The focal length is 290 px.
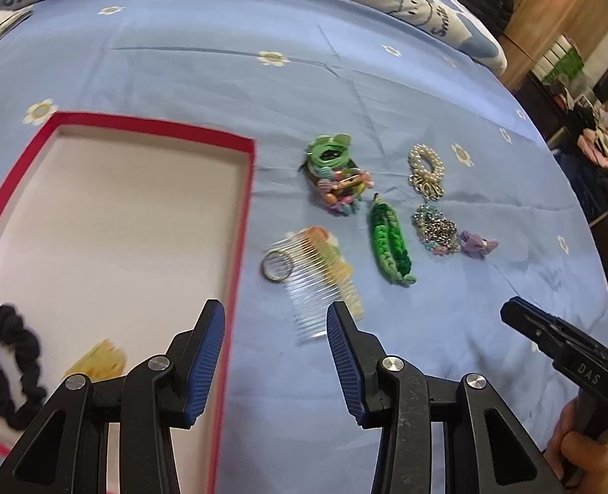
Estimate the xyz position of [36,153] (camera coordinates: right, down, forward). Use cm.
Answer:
(-24.2, -8.4, 17.1)

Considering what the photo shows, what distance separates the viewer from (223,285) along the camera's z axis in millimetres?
197

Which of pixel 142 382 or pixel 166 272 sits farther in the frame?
pixel 166 272

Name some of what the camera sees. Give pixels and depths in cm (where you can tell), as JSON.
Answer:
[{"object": "braided bracelet", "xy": [389, 242]}, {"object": "red-rimmed shallow cardboard tray", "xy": [241, 226], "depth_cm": 20.5}]

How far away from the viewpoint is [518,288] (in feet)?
1.032

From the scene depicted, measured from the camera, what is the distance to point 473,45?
0.759 meters

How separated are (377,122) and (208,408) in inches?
14.56

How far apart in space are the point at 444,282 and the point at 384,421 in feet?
0.776

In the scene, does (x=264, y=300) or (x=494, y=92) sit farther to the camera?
(x=494, y=92)

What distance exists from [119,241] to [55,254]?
0.056 m

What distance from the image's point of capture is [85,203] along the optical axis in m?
0.186

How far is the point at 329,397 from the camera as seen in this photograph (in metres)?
0.186

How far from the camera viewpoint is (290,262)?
0.224 meters

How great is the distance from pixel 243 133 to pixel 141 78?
0.506ft

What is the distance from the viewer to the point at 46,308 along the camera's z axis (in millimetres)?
141

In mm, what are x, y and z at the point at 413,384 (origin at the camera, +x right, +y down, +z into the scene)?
(31, 38, 71)

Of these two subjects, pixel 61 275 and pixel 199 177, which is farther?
pixel 199 177

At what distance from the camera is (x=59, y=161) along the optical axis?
0.190 m
